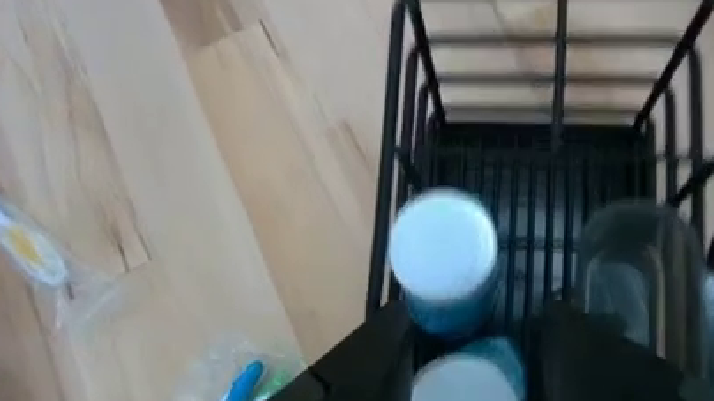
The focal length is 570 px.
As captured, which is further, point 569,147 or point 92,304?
point 92,304

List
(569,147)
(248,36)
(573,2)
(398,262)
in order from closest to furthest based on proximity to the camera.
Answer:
1. (398,262)
2. (569,147)
3. (573,2)
4. (248,36)

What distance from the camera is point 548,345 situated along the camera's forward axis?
0.301ft

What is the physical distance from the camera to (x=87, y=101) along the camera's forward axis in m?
0.275

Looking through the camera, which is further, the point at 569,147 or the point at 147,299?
the point at 147,299

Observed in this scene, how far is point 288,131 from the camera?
0.247 m

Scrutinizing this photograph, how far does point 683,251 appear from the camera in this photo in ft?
0.365

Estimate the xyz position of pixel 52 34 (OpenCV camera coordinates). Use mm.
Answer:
(-141, -77, 289)

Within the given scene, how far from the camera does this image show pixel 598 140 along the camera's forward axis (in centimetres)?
19.9

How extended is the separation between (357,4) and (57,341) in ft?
0.619

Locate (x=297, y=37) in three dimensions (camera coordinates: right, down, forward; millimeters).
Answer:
(-25, -70, 257)

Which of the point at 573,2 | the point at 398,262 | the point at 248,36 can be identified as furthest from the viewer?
the point at 248,36

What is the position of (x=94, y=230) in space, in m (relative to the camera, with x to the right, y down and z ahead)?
(-0.110, 0.013, 0.256)

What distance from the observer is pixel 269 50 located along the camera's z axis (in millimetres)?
259

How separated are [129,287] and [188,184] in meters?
0.048

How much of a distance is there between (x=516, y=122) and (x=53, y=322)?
0.203 m

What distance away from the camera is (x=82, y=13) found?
0.945 feet

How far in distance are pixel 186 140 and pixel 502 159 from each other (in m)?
0.137

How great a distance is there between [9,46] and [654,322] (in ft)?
0.997

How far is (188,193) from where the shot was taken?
251 mm

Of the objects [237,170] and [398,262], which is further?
[237,170]

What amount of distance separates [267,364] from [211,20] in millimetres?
154

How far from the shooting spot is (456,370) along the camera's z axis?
10.9 centimetres
